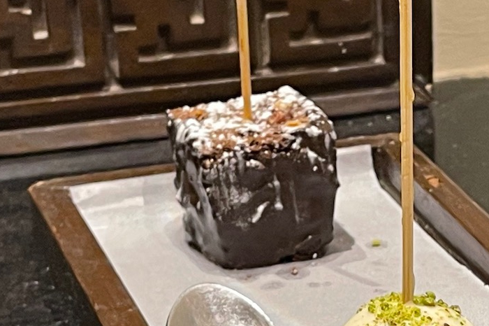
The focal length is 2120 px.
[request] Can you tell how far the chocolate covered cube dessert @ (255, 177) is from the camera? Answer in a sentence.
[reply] Along the camera's viewing axis, the chocolate covered cube dessert @ (255, 177) is 60.5 cm out.
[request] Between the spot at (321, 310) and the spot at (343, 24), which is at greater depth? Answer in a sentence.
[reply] Between the spot at (343, 24) and the spot at (321, 310), the one that lies farther from the camera is the spot at (343, 24).
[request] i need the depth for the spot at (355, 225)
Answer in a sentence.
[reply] Along the camera's viewing axis, the spot at (355, 225) is 64.3 cm out.
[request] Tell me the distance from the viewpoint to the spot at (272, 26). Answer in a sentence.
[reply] Looking through the camera, the spot at (272, 26) is about 73.3 cm away.
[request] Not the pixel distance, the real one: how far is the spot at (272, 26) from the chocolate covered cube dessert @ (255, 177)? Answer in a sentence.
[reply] Going straight from the spot at (272, 26) to the chocolate covered cube dessert @ (255, 177) covers 14.3 cm.
